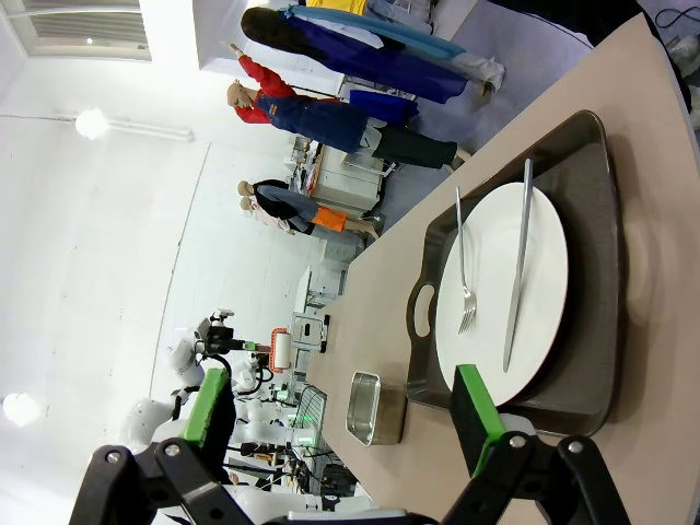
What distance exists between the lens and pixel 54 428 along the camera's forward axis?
3755mm

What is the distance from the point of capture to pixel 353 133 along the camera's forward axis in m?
2.027

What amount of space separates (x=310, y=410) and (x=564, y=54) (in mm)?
2405

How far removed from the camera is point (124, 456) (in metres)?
0.083

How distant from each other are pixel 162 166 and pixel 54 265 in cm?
189.4

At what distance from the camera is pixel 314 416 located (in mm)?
2267

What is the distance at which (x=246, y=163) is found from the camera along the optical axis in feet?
15.774

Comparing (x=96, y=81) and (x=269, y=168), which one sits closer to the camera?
(x=96, y=81)

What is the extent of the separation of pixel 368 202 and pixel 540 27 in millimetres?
2801

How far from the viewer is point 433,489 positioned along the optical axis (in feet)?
1.569

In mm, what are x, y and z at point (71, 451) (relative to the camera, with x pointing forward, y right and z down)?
(3795, -3600, 2342)

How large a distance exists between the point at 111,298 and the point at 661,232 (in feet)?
16.661

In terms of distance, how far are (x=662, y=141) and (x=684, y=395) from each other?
0.199m

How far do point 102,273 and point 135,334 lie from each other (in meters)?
0.845

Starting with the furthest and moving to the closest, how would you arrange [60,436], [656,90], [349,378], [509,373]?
1. [60,436]
2. [349,378]
3. [509,373]
4. [656,90]

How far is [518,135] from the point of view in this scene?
47.4cm

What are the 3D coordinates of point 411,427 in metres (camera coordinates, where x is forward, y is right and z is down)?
(0.604, 0.097, 0.256)

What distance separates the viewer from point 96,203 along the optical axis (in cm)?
420.3

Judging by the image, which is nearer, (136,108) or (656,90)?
(656,90)

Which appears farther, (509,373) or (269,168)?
(269,168)

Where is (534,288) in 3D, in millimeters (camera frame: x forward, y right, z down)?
(366, 181, 19)

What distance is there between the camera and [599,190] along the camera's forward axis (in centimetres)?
31.0

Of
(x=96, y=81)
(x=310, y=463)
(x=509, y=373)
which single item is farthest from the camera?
(x=96, y=81)
